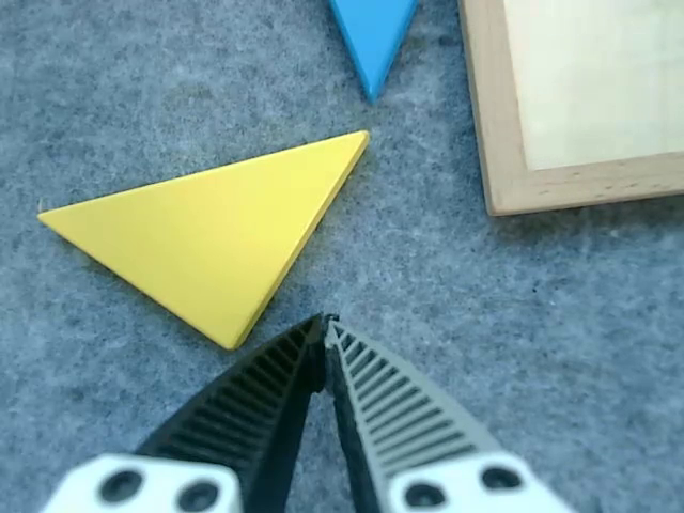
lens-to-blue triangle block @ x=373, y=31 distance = 12.3 centimetres
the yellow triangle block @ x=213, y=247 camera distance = 12.3 centimetres
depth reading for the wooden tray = 11.7 centimetres
